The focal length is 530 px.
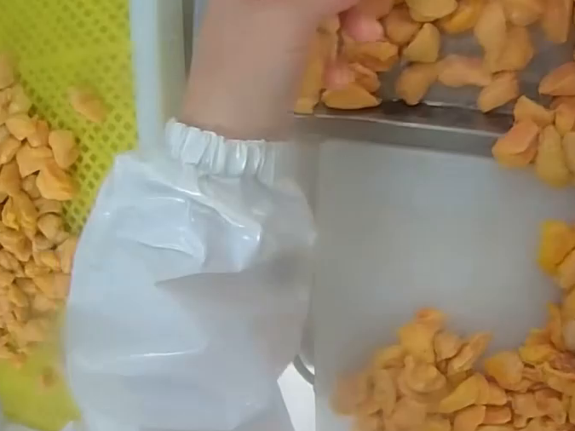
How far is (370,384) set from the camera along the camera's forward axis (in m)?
0.34

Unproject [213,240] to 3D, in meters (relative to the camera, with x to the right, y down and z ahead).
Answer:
(-0.029, 0.009, 0.199)

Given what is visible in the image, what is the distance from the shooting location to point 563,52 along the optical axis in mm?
270

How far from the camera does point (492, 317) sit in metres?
0.32

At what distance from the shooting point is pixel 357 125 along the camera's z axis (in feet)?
1.04

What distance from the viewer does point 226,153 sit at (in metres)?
0.20

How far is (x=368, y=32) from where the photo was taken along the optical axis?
0.714 ft

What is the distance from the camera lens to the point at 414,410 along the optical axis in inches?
12.94

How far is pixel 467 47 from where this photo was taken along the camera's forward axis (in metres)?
0.30

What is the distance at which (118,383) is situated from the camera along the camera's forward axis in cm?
21.2
